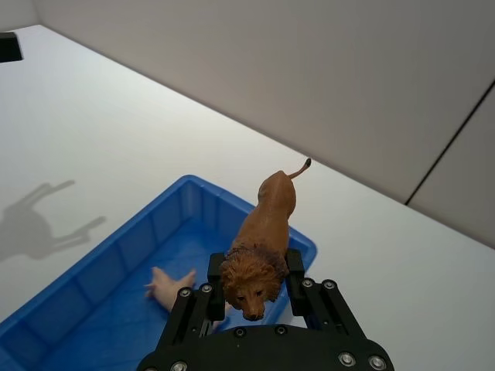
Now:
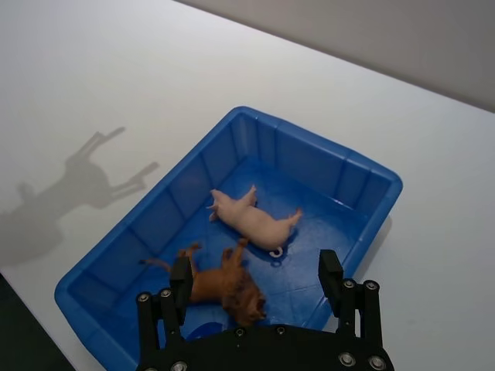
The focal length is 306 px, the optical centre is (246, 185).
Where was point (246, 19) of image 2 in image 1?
[199, 99]
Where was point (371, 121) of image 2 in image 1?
[298, 196]
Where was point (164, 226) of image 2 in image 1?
[107, 279]
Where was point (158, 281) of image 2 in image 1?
[92, 335]
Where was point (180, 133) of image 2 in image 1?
[130, 191]
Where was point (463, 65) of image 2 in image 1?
[365, 159]
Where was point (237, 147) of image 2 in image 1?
[183, 209]
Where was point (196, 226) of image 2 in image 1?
[137, 280]
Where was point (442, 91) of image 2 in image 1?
[352, 177]
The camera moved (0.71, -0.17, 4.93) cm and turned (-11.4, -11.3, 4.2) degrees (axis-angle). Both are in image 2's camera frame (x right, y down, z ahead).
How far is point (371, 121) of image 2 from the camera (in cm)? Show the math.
Match in image 1: (298, 196)
Lens distortion: small
With the camera's turn undone = (298, 196) rotated by (11.4, 11.3, -4.2) degrees = (363, 127)
Parallax in x = 363 - 371 = -8 px, too small to triangulate
Estimated depth ≈ 38.5 cm
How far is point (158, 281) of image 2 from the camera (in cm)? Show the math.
Match in image 1: (92, 335)
Lens distortion: small
With the camera's turn undone = (92, 335) rotated by (11.4, 11.3, -4.2) degrees = (177, 265)
Parallax in x = 177 - 158 = 19 px
Pixels from centre = 177 - 246 = -69 px
Depth = (focal length * move right - pixels from centre * move ahead) / parallax = (306 * 0.71 - (-69) * 4.93) / 19 = (217.26 - (-340.17)) / 19 = 557.43 / 19 = 29.3 cm
